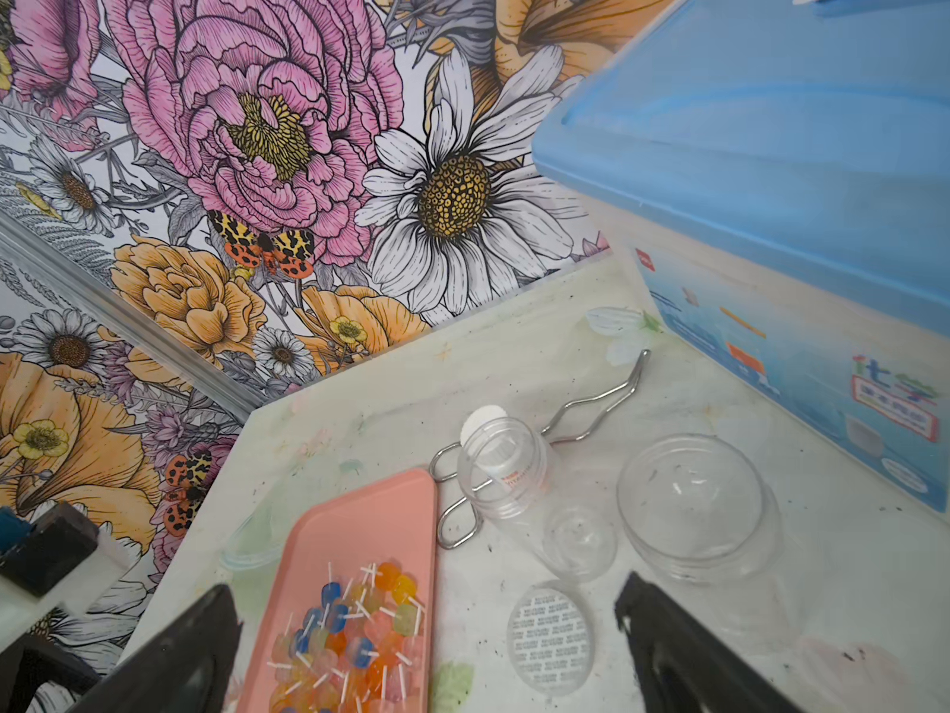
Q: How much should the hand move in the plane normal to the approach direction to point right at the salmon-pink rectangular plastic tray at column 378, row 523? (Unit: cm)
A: 6.0 centimeters left, 23.3 centimeters down
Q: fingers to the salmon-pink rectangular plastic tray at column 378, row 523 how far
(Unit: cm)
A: 34.5 centimeters
